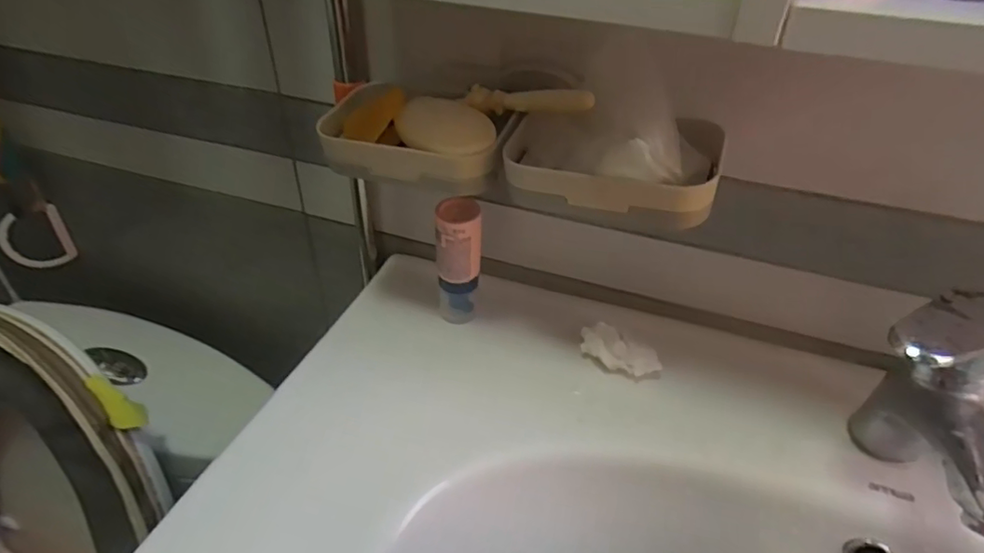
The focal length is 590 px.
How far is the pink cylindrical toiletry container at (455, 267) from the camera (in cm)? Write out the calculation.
Edge pixels: (457, 196), (457, 323)
True size ≈ 10.2 cm
Size in the image = 323 - 196 = 127 px
Depth = focal length × true size / size in the image = 590 × 10.2 / 127 = 47.4 cm
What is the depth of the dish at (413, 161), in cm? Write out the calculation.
Edge pixels: (316, 123), (498, 154)
True size ≈ 12.5 cm
Size in the image = √((498 - 316)² + (154 - 123)²) = 185 px
Depth = focal length × true size / size in the image = 590 × 12.5 / 185 = 39.9 cm
